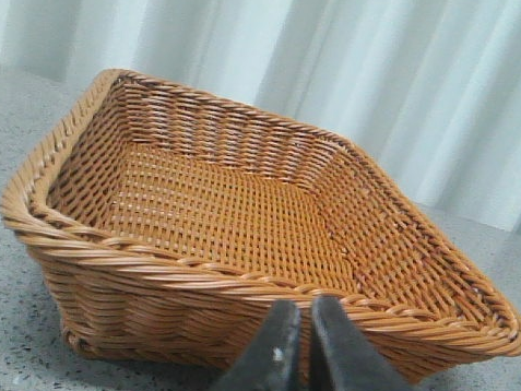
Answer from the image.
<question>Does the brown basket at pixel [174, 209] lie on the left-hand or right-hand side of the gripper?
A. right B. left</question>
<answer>B</answer>
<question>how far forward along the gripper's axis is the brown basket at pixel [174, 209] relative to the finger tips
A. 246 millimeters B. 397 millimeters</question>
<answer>A</answer>
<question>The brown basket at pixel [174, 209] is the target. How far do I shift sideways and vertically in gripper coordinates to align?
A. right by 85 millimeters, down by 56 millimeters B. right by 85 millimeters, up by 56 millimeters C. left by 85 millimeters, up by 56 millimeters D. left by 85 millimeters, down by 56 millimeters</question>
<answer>D</answer>
